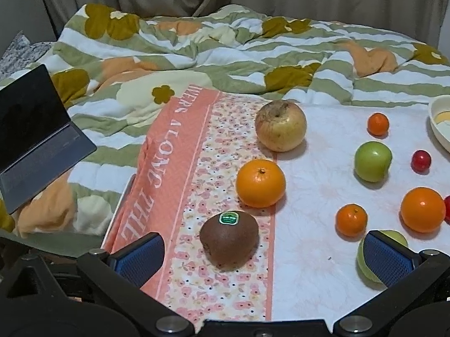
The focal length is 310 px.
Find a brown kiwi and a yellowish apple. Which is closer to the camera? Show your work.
Brown kiwi: pixel (229, 239), depth ≈ 30.0 cm
Yellowish apple: pixel (280, 126), depth ≈ 40.3 cm
Comparison: 30.0 < 40.3
Closer: brown kiwi
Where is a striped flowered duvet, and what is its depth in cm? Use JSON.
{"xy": [223, 57], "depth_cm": 100.6}
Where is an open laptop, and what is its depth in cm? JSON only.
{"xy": [29, 134], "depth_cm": 70.9}
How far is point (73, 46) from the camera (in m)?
0.958
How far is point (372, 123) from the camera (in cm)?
46.6
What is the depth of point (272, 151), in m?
0.444
